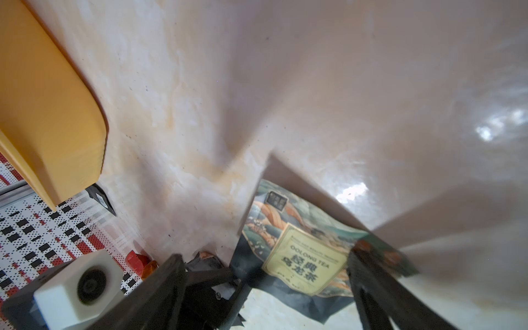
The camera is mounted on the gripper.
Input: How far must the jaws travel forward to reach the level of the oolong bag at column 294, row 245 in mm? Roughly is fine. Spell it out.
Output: Fifteen millimetres
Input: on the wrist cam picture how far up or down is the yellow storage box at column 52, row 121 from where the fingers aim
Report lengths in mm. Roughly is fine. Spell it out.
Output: Up fifty-one millimetres
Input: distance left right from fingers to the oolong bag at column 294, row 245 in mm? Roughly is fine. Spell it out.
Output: Right seventeen millimetres
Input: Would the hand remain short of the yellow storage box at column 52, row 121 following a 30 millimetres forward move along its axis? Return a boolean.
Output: True
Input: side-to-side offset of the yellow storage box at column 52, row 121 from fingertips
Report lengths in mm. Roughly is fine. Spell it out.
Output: Left one hundred sixty-five millimetres
